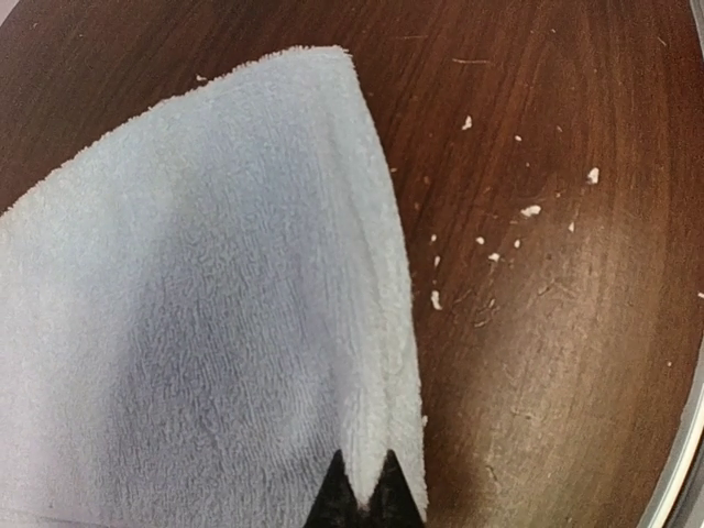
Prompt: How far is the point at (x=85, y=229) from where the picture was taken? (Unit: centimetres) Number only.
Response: 13

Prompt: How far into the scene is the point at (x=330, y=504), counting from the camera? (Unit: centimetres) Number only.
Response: 7

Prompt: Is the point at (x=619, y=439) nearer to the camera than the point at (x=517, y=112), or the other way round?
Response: point at (x=619, y=439)

